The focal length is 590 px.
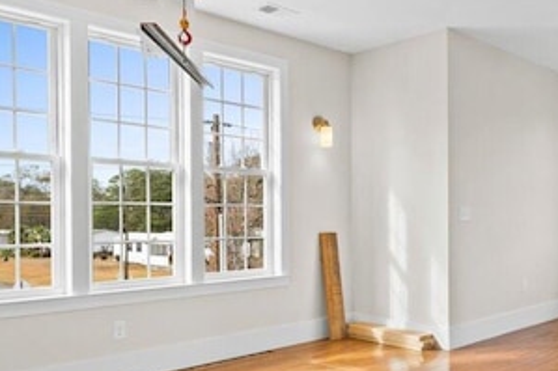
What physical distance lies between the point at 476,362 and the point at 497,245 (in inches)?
59.7

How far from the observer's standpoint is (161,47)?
3.81m

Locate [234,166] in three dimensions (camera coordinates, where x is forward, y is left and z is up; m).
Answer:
(5.47, 0.37, 0.16)

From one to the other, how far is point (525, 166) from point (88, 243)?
14.4 feet

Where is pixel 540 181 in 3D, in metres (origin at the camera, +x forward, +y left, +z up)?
(6.33, -2.99, 0.05)

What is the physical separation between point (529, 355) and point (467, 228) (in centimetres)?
129

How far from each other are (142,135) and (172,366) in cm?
185

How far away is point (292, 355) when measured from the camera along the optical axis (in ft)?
17.1

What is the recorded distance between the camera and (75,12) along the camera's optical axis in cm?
457

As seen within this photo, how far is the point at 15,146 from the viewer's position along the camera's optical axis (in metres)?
4.40

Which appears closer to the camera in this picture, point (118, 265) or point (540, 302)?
point (118, 265)

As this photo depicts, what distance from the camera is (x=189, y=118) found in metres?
5.15

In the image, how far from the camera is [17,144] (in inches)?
174

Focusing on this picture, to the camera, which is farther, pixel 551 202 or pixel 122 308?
pixel 551 202

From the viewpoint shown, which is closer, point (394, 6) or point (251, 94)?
point (394, 6)

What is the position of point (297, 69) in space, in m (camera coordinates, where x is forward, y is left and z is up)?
(5.83, -0.21, 1.12)

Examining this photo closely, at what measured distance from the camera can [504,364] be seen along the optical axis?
177 inches

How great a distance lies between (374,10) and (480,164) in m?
1.85

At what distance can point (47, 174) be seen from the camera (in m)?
4.53

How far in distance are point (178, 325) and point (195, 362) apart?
0.34 meters

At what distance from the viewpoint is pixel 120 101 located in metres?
4.88
